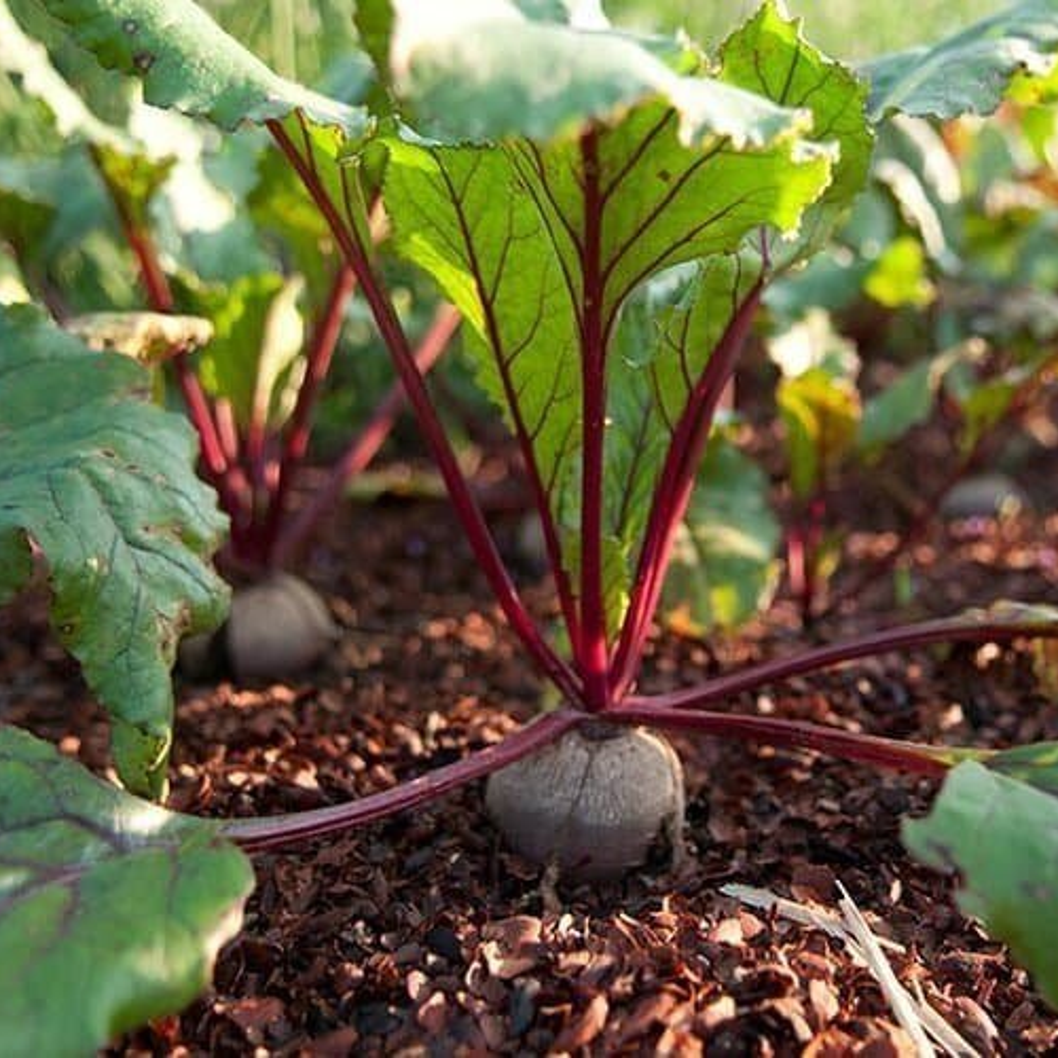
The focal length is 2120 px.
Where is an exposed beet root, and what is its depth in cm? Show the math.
Pixel: (591, 800)
Edge pixels: (496, 822), (682, 779)
Apparent size = sqrt((682 - 496)^2 + (822 - 779)^2) = 191 px
Real size: about 6.0 cm
Depth = focal length * real size / apparent size = 2120 * 6.0 / 191 = 66.6 cm
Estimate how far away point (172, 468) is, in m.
0.656
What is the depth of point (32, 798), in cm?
58.3
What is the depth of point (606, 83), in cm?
49.5
